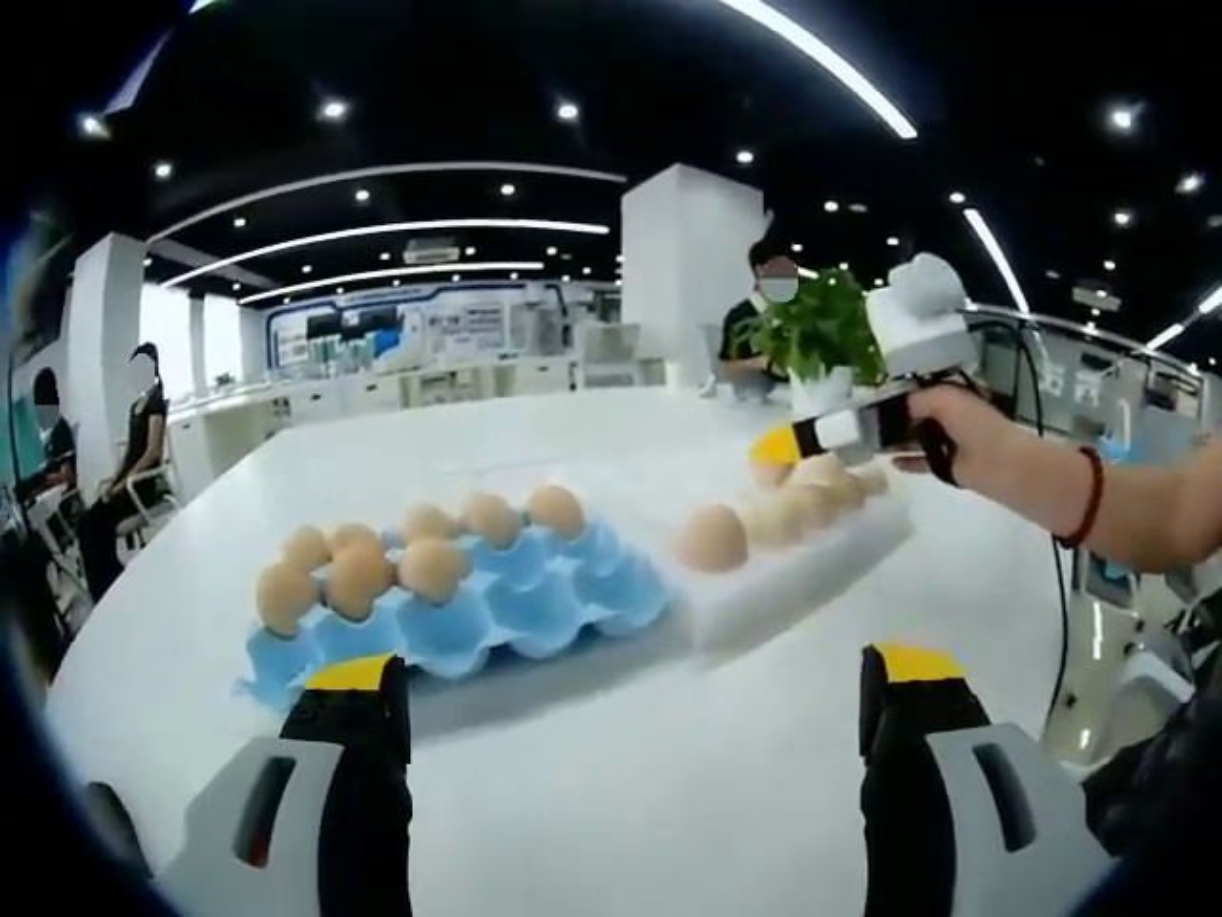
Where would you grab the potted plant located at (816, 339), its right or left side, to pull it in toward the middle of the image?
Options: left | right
left

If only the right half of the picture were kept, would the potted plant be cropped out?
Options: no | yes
no

